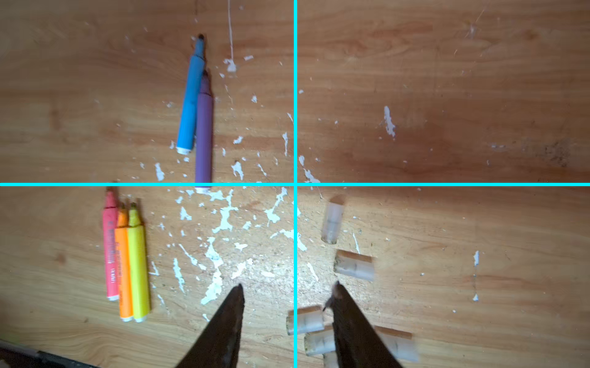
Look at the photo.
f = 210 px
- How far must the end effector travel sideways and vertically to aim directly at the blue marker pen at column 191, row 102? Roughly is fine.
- 10 cm to the left, then 6 cm up
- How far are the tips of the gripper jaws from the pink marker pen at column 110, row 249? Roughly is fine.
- 25 cm
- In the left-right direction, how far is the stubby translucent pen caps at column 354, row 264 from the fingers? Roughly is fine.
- 6 cm to the right
